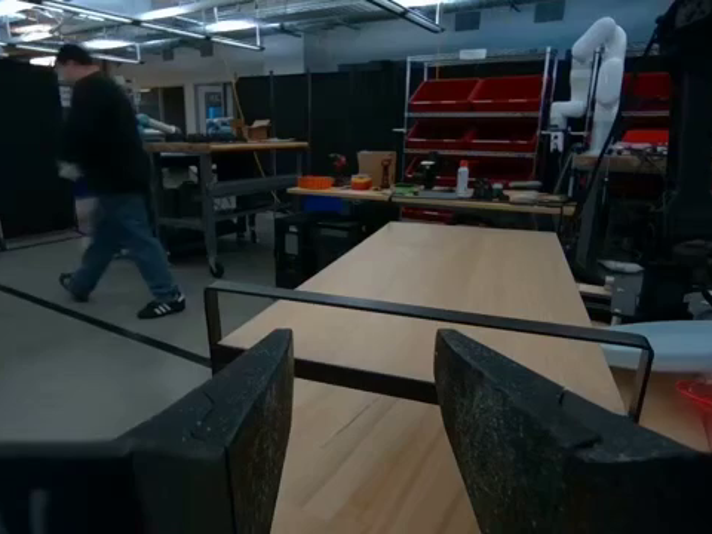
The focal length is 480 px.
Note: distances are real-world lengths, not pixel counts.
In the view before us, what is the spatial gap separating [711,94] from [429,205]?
2.588 metres

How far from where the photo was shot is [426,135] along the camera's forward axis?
3.903 metres

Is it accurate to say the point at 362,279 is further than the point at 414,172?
No

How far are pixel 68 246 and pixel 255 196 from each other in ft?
6.810

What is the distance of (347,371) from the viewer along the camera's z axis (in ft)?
0.772

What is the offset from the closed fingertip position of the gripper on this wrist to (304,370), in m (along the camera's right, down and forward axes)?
(-0.030, 0.032, 0.130)

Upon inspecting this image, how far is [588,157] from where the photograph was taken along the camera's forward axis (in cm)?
248.9

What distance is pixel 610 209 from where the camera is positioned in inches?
106.61

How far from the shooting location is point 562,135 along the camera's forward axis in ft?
8.665

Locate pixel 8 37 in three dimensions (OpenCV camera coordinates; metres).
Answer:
(-3.961, -2.612, 5.208)

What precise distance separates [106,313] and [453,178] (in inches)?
102.40

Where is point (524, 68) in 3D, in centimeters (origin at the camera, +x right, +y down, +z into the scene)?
(129.5, -153.0, 378.7)

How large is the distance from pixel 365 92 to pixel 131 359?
115.23 inches

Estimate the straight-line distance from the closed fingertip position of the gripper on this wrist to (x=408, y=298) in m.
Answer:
0.223

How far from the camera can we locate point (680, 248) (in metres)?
0.615

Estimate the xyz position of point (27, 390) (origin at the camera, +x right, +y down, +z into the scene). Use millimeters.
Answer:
(-1528, 577, 2122)

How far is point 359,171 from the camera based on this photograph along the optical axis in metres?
3.511

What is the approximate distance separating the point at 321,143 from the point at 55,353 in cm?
278.2

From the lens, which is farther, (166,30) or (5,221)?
(166,30)

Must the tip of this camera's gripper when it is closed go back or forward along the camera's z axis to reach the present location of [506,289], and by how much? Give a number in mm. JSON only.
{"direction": "forward", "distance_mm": 242}

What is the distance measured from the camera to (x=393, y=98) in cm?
406.6

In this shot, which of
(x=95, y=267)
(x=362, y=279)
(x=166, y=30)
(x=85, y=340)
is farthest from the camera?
(x=166, y=30)

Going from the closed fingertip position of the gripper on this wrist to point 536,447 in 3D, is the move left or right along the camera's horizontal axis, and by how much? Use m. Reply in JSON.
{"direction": "right", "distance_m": 0.021}

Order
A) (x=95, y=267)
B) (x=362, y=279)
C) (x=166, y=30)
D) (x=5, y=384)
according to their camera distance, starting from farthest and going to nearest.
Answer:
1. (x=166, y=30)
2. (x=95, y=267)
3. (x=5, y=384)
4. (x=362, y=279)

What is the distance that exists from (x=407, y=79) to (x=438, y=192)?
112.7cm

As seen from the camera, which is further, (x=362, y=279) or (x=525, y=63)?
(x=525, y=63)

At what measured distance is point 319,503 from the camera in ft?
0.857
